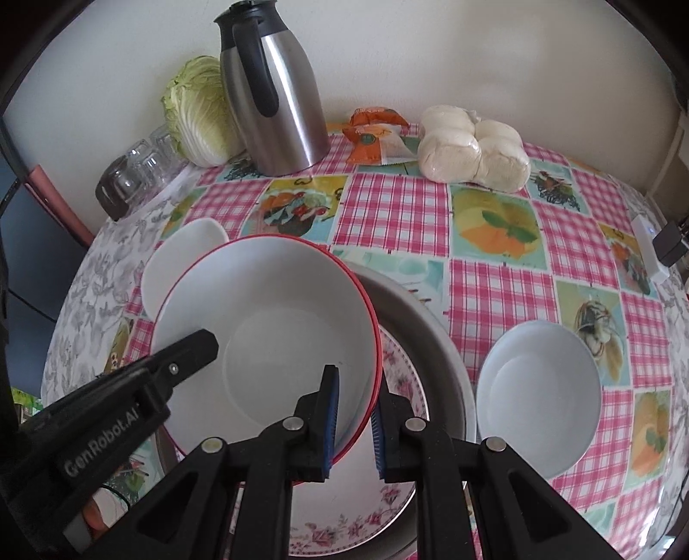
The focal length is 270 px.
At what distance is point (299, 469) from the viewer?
63mm

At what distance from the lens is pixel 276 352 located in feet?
0.496

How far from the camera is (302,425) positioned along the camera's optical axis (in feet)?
0.246

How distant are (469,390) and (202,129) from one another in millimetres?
468

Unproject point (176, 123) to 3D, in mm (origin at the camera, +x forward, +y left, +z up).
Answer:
(273, 269, 279)

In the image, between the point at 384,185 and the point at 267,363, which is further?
the point at 384,185

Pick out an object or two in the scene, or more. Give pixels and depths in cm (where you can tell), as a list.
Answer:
- tabletop (396, 211): 28.4 cm
- metal pan (435, 328): 15.9 cm
- round white bowl (538, 388): 16.0 cm
- plain cream wall (474, 52)
- floral plate (401, 388)

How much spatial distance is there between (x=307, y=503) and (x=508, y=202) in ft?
1.227

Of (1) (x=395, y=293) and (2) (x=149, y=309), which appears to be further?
(2) (x=149, y=309)

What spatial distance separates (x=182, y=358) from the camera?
10.9cm

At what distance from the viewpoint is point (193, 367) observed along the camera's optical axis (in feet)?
0.376

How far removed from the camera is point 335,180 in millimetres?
323

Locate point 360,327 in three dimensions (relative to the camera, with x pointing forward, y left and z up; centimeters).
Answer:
(11.5, -0.5, -1.0)

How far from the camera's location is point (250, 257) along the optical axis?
13.1cm

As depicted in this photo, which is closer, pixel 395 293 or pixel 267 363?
pixel 267 363

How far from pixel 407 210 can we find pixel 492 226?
0.331 ft

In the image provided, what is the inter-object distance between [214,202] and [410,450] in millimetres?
404

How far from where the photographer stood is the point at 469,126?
0.851ft
